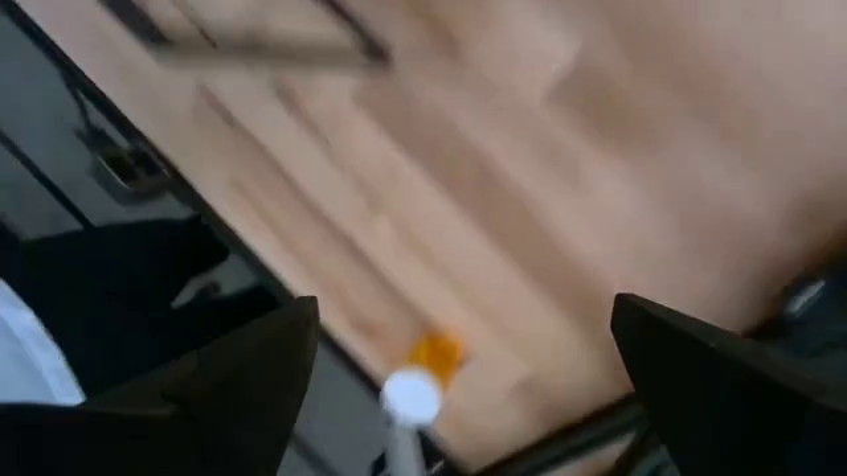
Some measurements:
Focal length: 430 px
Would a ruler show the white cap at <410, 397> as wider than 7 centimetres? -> no
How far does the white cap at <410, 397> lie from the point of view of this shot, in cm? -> Approximately 31.0 centimetres.
